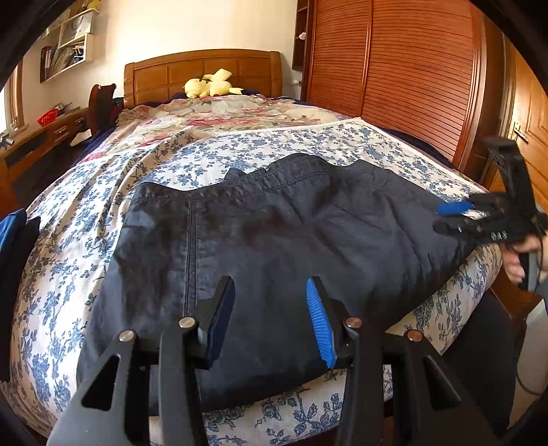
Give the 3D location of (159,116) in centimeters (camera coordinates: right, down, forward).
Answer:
(-72.7, -71.5, 107.1)

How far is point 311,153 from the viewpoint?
1.870 feet

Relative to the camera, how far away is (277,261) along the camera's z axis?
192mm

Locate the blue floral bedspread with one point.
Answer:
[85,213]

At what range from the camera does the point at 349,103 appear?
112.6 centimetres

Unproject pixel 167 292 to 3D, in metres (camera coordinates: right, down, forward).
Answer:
(-0.088, 0.054, 0.157)

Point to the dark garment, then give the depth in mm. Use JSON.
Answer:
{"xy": [274, 233], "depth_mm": 232}

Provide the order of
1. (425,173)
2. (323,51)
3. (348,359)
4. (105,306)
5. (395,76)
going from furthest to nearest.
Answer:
(323,51)
(395,76)
(425,173)
(105,306)
(348,359)

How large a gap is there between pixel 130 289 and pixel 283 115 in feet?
3.659

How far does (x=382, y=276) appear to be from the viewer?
0.562 feet

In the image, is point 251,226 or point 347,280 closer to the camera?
point 347,280

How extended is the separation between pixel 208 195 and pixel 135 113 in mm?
1402

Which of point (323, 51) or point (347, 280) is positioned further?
point (323, 51)

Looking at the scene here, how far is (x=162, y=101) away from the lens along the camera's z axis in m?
1.357

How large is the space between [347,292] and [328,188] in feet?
0.661

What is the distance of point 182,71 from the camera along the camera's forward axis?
1301 millimetres

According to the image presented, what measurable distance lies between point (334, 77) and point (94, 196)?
1.544m

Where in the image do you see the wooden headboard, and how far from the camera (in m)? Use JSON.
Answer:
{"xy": [205, 69], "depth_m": 1.363}

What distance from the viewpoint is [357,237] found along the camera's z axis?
0.723ft

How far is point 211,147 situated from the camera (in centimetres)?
58.9
